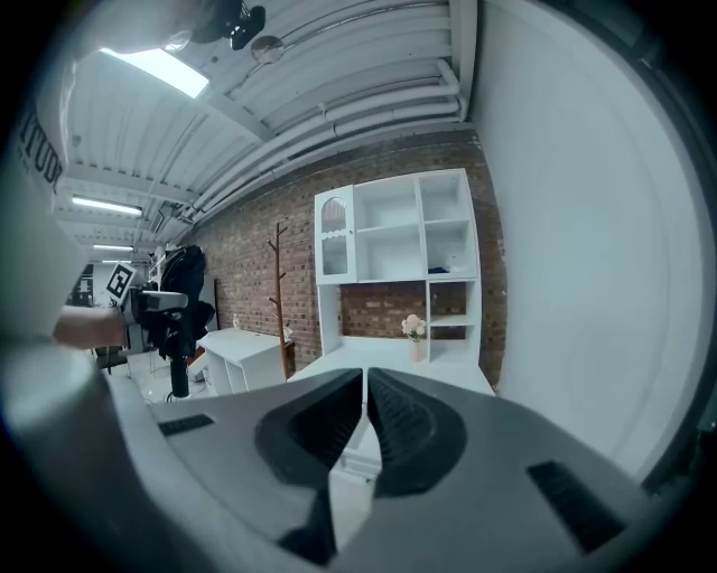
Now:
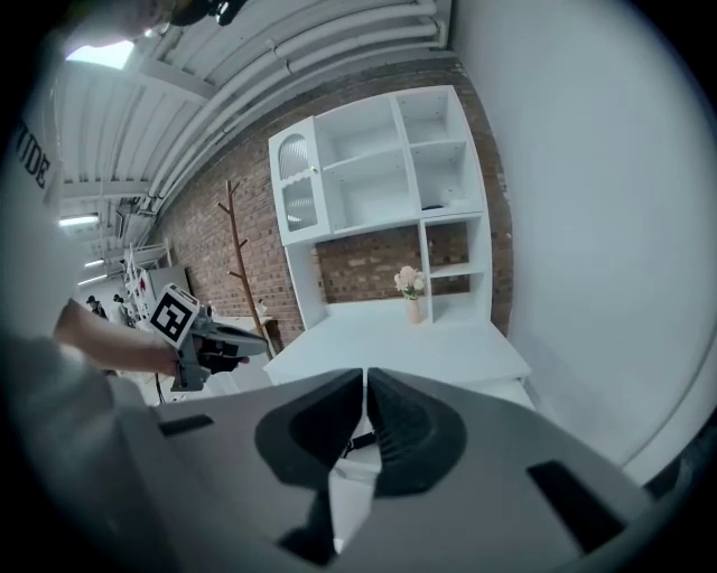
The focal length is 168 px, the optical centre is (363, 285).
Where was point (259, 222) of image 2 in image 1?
[294, 256]
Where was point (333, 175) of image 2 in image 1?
[363, 236]
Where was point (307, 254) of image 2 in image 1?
[333, 292]
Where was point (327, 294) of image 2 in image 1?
[344, 327]
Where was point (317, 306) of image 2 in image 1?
[335, 336]
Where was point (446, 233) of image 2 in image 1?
[449, 287]
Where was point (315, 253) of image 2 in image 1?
[339, 292]
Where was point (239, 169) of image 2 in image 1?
[282, 207]
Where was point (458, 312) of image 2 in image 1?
[452, 356]
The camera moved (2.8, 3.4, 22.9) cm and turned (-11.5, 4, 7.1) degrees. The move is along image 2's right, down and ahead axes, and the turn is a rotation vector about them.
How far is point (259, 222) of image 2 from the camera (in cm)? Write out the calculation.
Same point in image 1: (294, 256)
Lens distortion: too large to triangulate
Depth by eye ≈ 122.1 cm
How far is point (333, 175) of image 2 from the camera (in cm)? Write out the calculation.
Same point in image 1: (363, 236)
Lens distortion: too large to triangulate
Depth by eye ≈ 77.5 cm
